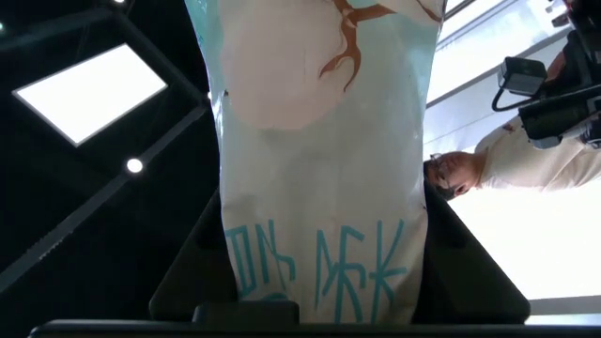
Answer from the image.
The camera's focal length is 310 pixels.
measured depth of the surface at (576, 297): 127cm.
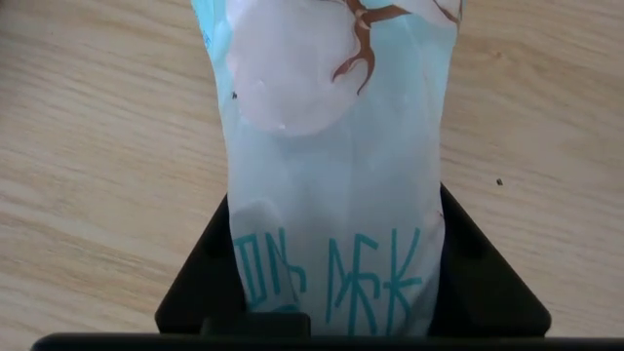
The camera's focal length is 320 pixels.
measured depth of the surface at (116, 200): 15cm.
